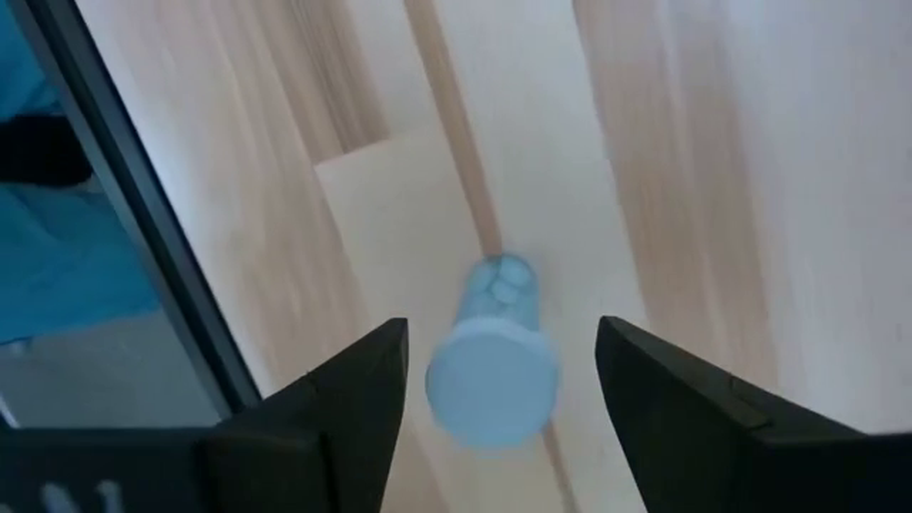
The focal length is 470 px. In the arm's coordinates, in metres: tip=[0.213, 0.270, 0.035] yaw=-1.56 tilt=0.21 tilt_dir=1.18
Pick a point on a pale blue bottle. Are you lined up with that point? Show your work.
Pale blue bottle: at (495, 362)
Going straight down, the gripper lands at: (506, 339)
Gap right in the picture ~ 0.000 m
Gap up in the picture ~ 0.004 m
Picture right, in the arm's axes = (cos(yaw), sin(yaw)) = (cos(-1.56), sin(-1.56)) = (0.011, -1.000)
Picture up, in the arm's axes = (-sin(yaw), cos(yaw)) = (1.000, 0.011)
Move = gap right * picture right + gap up * picture up = 0.000 * (0.011, -1.000) + 0.004 * (1.000, 0.011) = (0.004, 0.000) m
Target = tip + move = (0.213, 0.270) + (0.004, 0.000) = (0.217, 0.270) m
Length of the move = sqrt(0.004**2 + 0.000**2) = 0.004 m
Lined up (within 0.02 m)? 0.004 < 0.02, so yes
